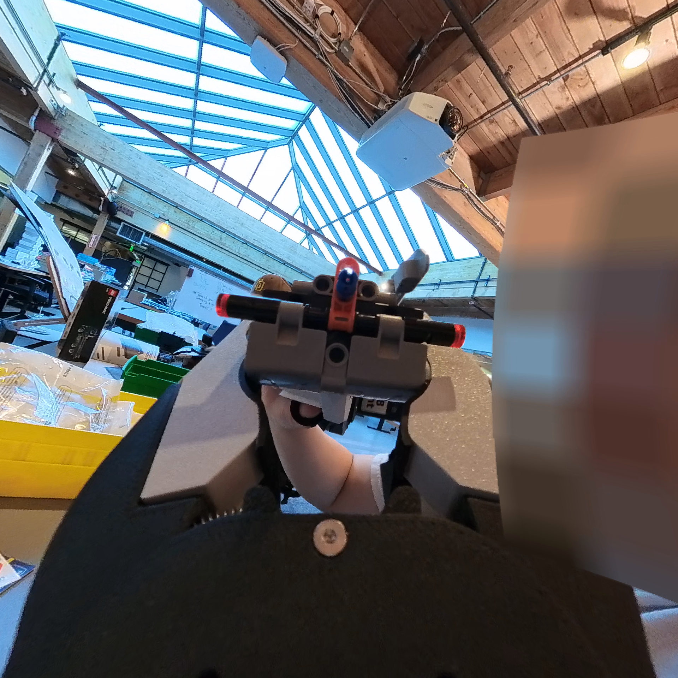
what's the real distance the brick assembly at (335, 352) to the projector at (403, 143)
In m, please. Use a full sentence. The real-world distance between the brick assembly at (335, 352) and the projector at (403, 143) is approximately 2.392 m.
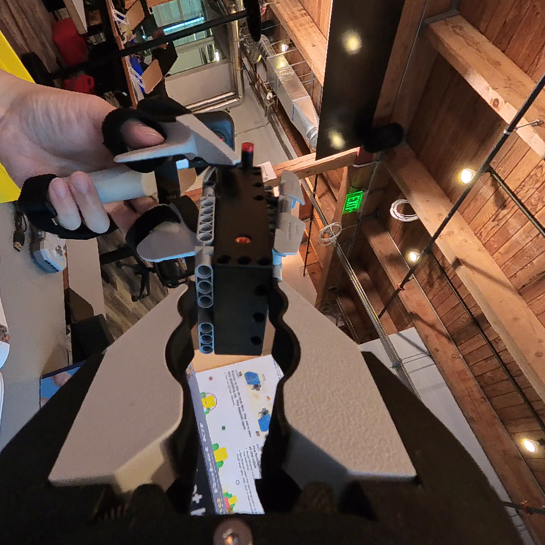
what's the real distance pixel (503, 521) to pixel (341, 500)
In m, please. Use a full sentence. The real-world distance between pixel (503, 521) and pixel (341, 500) is approximately 0.027 m.
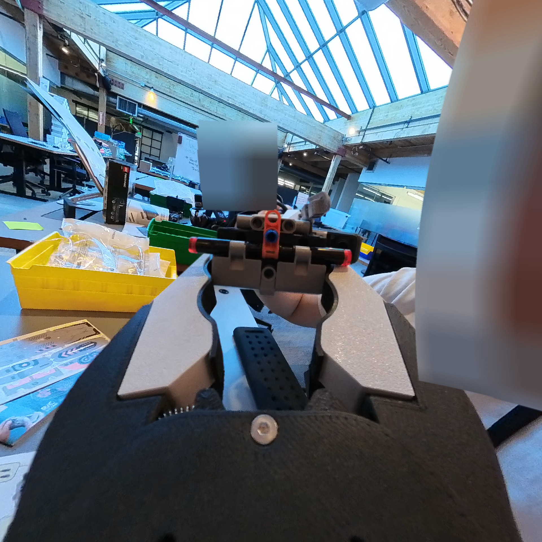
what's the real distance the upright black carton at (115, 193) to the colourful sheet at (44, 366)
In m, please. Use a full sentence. The real-world distance between the upright black carton at (115, 193) and the colourful sheet at (44, 366) is approximately 0.854 m.
